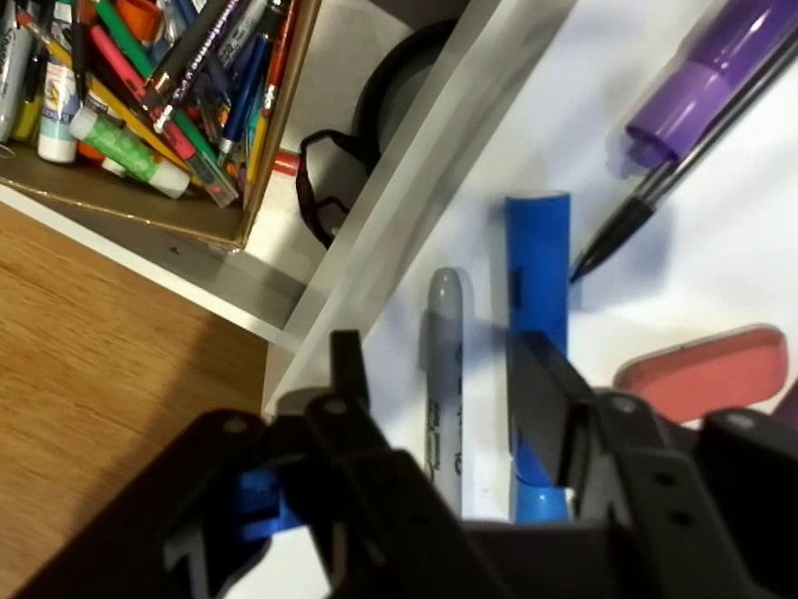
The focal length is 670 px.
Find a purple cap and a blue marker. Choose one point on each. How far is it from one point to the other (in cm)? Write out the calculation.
Purple cap: pixel (679, 110), depth ≈ 18.4 cm
Blue marker: pixel (537, 215), depth ≈ 18.7 cm
Gap across the image ≈ 4.7 cm
Depth gap = 18.7 − 18.4 = 0.3 cm
Distance = √(gap across the image² + depth gap²) = √(4.7² + 0.3²) = 4.7 cm
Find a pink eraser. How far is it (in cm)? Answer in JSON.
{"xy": [719, 373], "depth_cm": 21.1}
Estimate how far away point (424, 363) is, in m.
0.215
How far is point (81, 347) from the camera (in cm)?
98.2
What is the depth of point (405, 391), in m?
0.218
